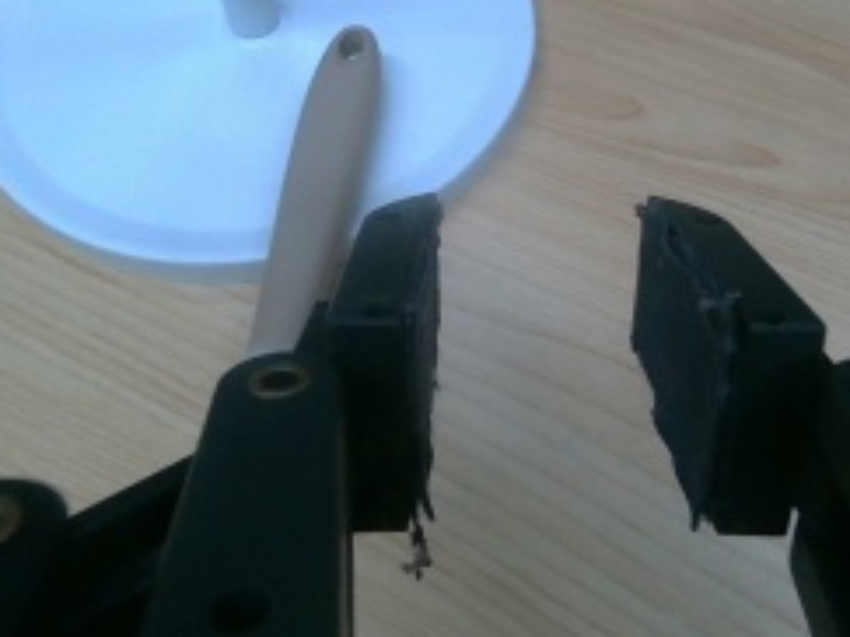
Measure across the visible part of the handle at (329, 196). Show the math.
Actual span ≈ 2.2 cm
Edge pixels: (285, 186), (356, 203)
Span in the image = √((356 − 285)² + (203 − 186)²) = 73 px
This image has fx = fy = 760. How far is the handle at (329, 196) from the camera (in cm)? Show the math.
Depth = focal length × actual span ÷ span in the image = 760 × 2.2 ÷ 73 = 22.9 cm
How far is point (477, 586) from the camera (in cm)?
19.5
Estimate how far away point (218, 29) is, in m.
0.29
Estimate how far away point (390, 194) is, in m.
0.25
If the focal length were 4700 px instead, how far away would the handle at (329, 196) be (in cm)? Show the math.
Depth = focal length × actual span ÷ span in the image = 4700 × 2.2 ÷ 73 = 141.6 cm
